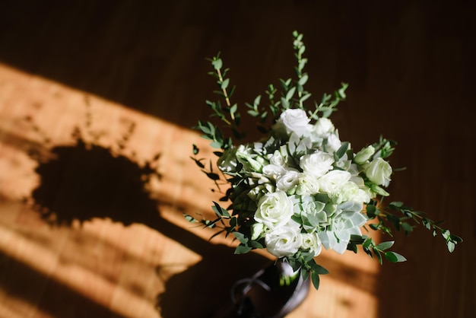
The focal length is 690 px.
(1) Does the white rose at (274,209) measure less than 0.03 m from side to side?
Solution: No
(2) Tell me the distance between the camera and the white rose at (274,209). (Unit: metres) Number only.
Solution: 0.967
(3) What's the length of the vector from the bouquet at (299,179) to the white rose at (274,209)? (Unit: metres) Number only.
Solution: 0.061
